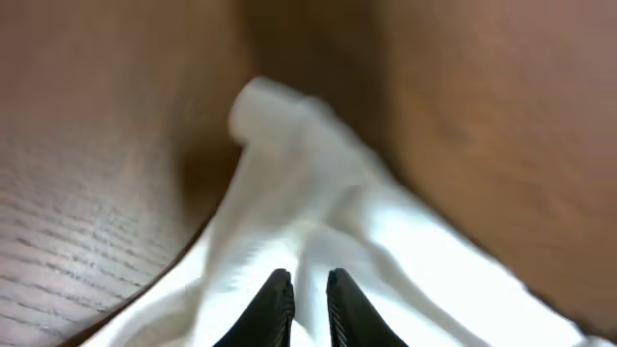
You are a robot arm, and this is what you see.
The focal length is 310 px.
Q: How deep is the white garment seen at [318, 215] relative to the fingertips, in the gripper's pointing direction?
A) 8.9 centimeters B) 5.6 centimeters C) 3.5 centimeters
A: B)
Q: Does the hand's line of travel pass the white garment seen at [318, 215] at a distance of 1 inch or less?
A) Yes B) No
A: A)
